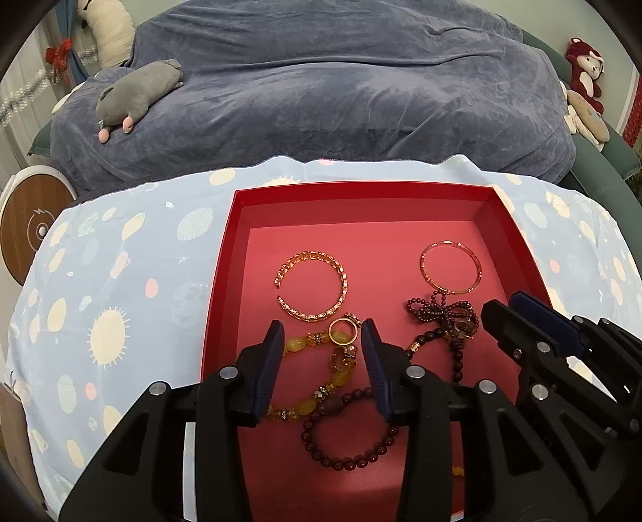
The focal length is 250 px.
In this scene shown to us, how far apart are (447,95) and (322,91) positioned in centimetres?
41.8

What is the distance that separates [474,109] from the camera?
1.868 ft

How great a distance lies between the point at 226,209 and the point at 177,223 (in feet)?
0.195

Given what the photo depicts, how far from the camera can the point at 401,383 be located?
0.244 feet

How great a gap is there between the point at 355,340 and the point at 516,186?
0.333 m

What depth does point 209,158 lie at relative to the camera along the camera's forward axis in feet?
2.149

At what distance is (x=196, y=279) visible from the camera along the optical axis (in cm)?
20.0

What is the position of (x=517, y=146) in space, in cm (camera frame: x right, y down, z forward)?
(69.0, -40.3, 59.6)

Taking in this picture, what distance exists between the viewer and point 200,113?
57.9 centimetres

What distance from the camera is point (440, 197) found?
0.668 ft

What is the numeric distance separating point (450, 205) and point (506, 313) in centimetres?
14.5

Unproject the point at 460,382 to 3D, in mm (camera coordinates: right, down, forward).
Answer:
(103, 90, 146)

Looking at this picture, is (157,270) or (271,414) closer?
(271,414)

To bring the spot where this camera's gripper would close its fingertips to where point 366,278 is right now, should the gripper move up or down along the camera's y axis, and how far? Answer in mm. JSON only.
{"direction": "up", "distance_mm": 21}

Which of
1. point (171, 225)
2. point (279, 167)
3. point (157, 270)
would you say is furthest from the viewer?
point (279, 167)

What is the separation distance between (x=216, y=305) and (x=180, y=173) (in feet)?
2.425

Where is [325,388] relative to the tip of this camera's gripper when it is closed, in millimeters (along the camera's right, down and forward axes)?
(3, 48, 16)

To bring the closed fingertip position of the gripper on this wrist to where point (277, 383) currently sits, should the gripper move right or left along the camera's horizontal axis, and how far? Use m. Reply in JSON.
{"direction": "left", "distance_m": 0.030}

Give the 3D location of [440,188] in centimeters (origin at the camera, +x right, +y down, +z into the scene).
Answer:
(10.6, -6.5, 19.5)

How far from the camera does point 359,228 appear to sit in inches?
8.84

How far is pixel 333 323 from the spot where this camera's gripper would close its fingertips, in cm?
4.1

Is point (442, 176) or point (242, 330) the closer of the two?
point (242, 330)

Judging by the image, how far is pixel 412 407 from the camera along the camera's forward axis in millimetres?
64

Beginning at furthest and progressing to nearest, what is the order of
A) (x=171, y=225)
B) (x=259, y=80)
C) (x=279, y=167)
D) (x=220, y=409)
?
(x=259, y=80)
(x=279, y=167)
(x=171, y=225)
(x=220, y=409)

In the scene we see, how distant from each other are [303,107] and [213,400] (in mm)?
694

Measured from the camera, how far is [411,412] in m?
0.063

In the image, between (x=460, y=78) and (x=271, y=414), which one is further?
(x=460, y=78)
